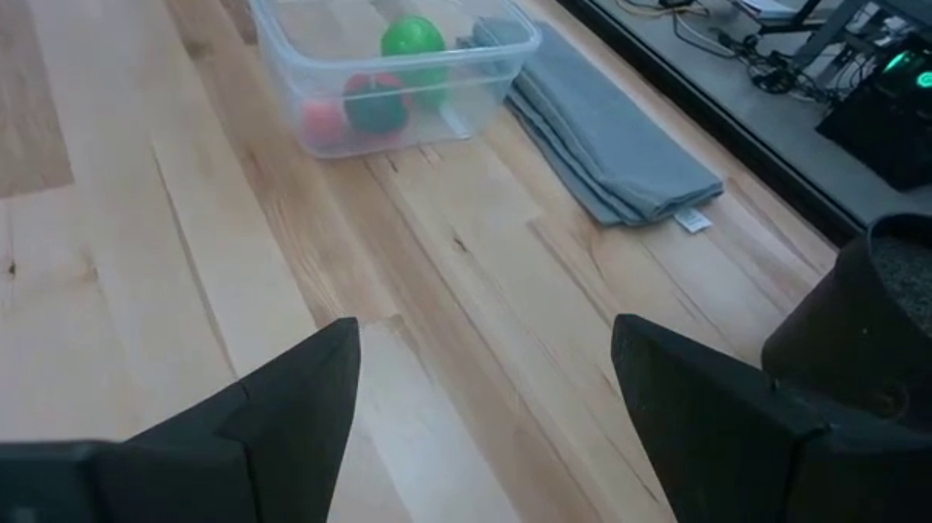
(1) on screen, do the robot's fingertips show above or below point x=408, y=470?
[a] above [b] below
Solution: a
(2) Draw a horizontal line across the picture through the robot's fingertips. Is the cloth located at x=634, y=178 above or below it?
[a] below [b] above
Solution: b
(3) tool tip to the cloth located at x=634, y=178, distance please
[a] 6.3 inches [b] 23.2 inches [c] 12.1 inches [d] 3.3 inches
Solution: c
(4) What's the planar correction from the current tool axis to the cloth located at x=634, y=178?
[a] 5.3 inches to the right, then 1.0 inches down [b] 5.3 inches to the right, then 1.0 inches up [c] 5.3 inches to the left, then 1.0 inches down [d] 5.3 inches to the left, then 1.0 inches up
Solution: a
